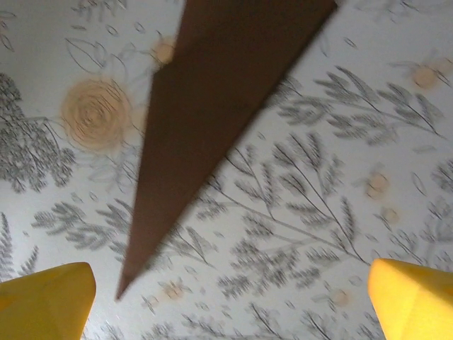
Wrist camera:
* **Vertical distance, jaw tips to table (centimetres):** 6.4
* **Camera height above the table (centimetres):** 15.4
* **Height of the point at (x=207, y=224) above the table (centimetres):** 0.0
